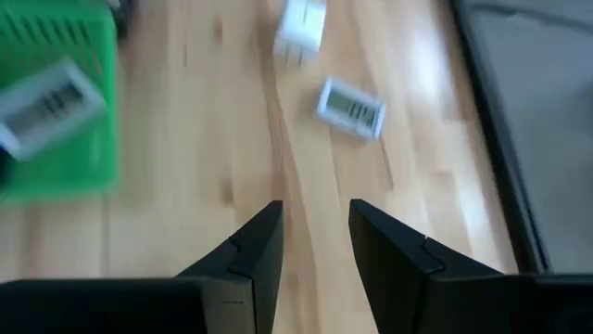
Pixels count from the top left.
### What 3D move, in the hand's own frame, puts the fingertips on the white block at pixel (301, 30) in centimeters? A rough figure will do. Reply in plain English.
In the tool frame, the white block at pixel (301, 30) is offset from the fingertips by 1 cm left, 7 cm up and 19 cm forward.

